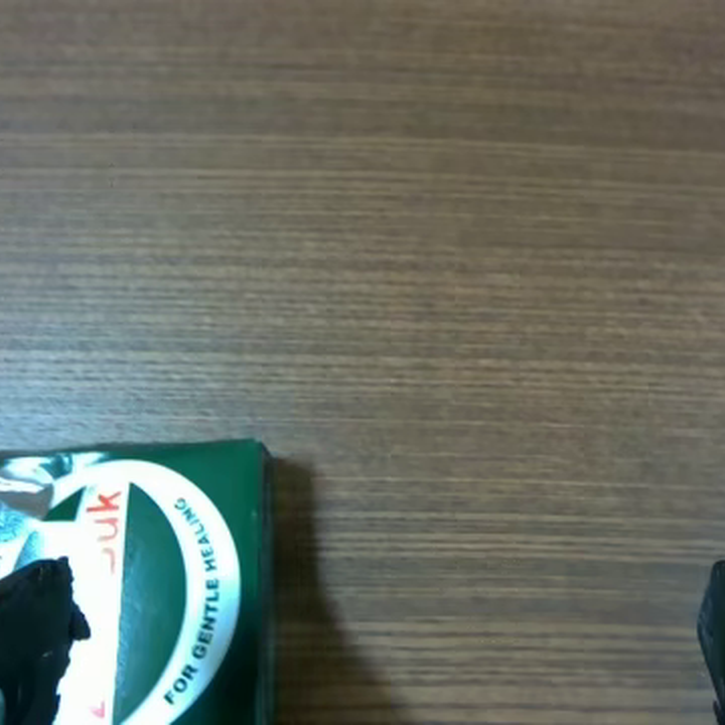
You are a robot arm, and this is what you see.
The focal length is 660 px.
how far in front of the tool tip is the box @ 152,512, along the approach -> 38 millimeters.
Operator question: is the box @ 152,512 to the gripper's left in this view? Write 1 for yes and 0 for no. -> 1
